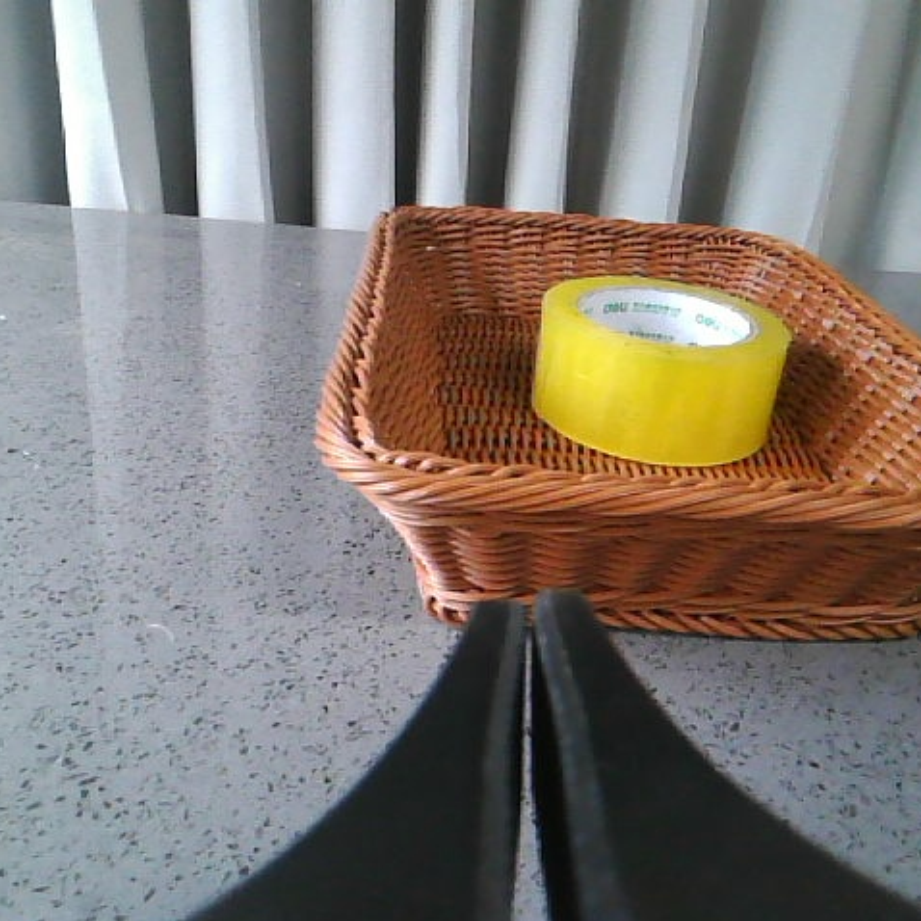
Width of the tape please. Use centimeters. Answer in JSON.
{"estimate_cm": 10.7}
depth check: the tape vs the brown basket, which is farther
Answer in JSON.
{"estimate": "tape"}
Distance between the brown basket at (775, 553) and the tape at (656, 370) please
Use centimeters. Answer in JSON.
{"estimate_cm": 11.4}
